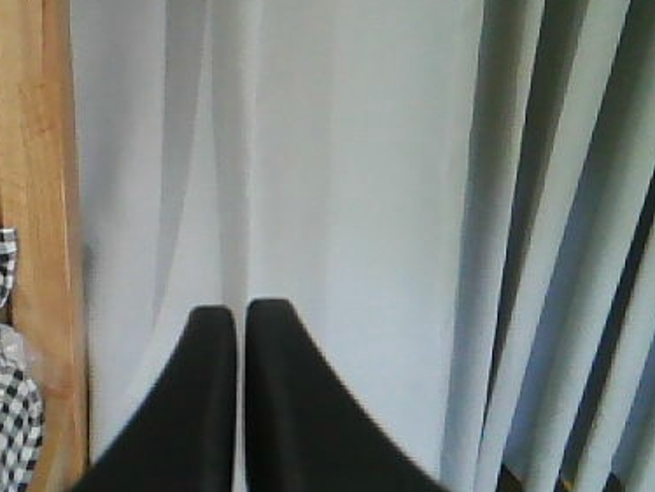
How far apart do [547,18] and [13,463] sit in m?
0.70

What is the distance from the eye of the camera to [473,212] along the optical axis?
1.05m

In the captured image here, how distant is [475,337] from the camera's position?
1.14 metres

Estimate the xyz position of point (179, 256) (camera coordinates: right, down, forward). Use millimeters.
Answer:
(-159, 12, 931)

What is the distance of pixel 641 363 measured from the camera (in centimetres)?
118.9

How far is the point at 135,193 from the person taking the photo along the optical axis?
0.90m

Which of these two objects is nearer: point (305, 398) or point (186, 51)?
point (305, 398)

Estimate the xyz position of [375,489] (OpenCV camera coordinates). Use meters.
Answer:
(0.004, 0.020, 0.078)

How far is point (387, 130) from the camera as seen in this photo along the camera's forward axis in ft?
2.90

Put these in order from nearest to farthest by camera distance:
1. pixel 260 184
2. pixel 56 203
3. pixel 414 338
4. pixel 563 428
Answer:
pixel 56 203 → pixel 260 184 → pixel 414 338 → pixel 563 428

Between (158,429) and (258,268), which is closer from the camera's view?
(158,429)

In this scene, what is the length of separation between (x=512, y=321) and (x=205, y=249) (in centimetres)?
42.4

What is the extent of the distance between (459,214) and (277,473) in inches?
33.78

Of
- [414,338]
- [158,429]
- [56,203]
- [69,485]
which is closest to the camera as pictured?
[158,429]

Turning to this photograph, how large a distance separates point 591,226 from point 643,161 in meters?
0.11

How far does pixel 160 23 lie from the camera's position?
84.2cm

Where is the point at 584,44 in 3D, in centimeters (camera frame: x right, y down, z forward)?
(27.3, -21.6, 94.7)

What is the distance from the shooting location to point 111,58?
0.84 metres

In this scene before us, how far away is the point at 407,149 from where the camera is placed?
0.89m

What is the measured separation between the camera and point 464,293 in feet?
3.64

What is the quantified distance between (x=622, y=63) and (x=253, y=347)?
99.6 cm

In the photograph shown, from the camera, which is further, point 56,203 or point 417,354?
point 417,354

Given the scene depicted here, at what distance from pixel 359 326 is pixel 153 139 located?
0.996ft
